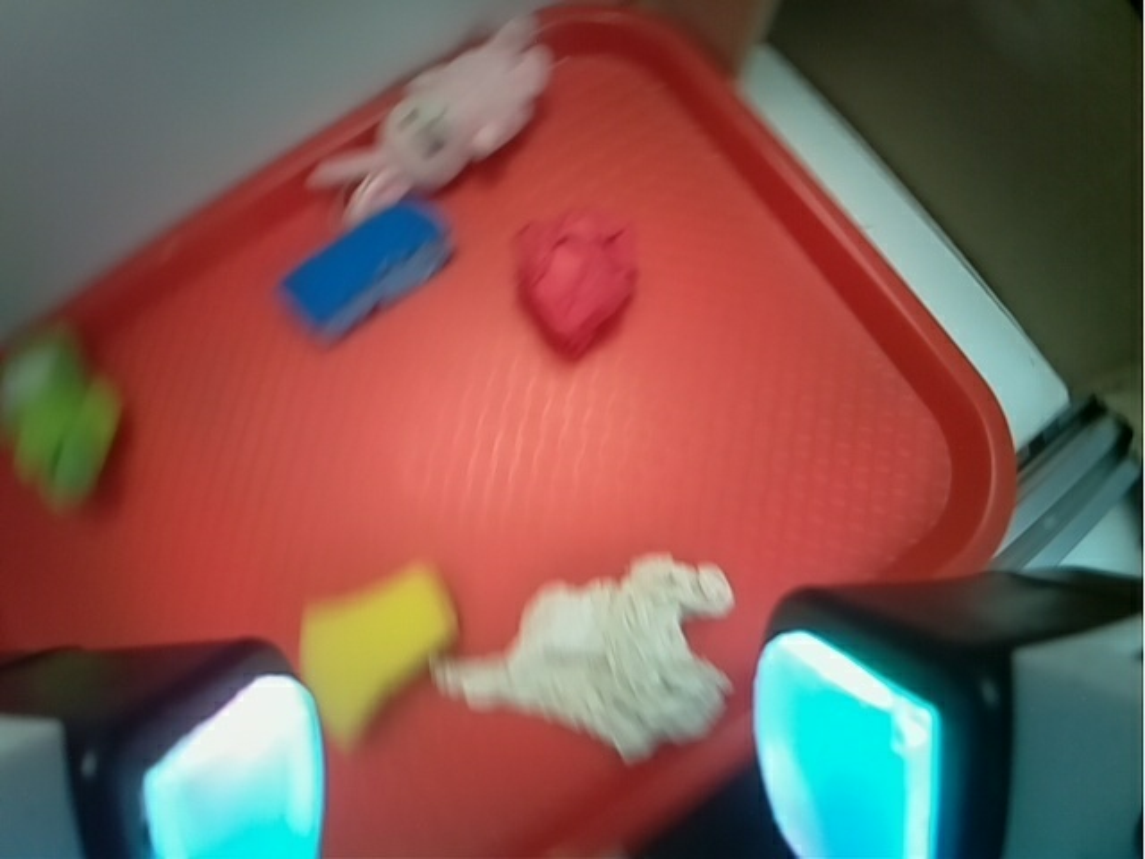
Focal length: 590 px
how wide would u say the blue sponge is
Around 3.7 cm

Distance from the red tray at column 777, row 421 to the pink plush rabbit at column 462, row 108?
Around 19.4 cm

Estimate the physical length of the blue sponge from the picture.
Around 7.6 cm

